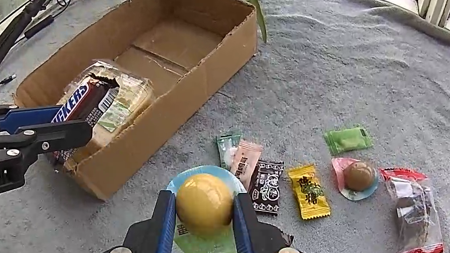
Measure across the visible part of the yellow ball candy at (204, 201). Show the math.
Actual size: about 2.7 cm
Edges: (204, 173), (204, 235)
Size in the image = 235 - 173 = 62 px
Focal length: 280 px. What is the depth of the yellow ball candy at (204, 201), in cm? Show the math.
Distance from the camera = focal length * actual size / size in the image = 280 * 2.7 / 62 = 12.2 cm
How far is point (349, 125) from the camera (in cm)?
26.0
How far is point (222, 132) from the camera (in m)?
0.28
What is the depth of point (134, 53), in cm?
37.1
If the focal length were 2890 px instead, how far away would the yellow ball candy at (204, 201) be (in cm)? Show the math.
Distance from the camera = focal length * actual size / size in the image = 2890 * 2.7 / 62 = 125.9 cm
